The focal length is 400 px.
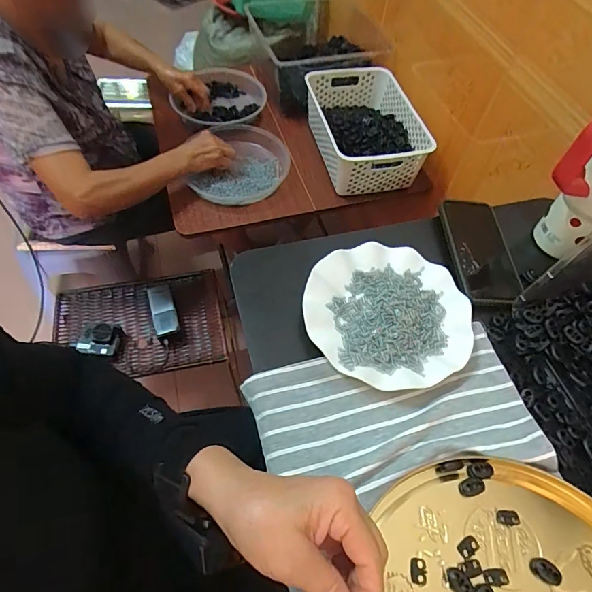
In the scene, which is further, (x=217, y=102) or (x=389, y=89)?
(x=217, y=102)

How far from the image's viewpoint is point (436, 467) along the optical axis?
0.38 meters

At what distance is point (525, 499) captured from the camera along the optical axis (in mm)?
369

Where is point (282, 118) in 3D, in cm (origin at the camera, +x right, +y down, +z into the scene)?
(-3.5, -47.0, 107.0)

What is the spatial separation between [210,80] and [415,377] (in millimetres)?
1008

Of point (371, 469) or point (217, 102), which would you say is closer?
point (371, 469)

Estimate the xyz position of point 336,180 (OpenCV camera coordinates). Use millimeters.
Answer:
(86, -245, 859)

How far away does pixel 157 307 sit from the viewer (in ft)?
2.95

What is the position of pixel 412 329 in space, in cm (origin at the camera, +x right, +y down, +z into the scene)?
(12.7, 3.6, 43.8)

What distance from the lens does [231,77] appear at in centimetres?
105.9

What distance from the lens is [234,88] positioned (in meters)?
1.08

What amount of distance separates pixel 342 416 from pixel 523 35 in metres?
0.63

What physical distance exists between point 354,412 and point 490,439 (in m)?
0.13

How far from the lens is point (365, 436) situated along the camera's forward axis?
1.303 feet

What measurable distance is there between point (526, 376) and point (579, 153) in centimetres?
23.6

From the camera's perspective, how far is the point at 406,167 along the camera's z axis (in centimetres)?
83.7

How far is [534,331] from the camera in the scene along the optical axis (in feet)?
1.47

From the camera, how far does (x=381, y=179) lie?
2.805ft

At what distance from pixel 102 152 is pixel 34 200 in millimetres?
182

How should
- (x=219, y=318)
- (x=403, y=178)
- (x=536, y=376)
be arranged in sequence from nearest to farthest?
(x=536, y=376) < (x=403, y=178) < (x=219, y=318)

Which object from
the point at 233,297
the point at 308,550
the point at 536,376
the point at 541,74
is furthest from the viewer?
the point at 233,297

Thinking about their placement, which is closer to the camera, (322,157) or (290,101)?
(322,157)

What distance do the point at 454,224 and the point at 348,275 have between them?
210mm
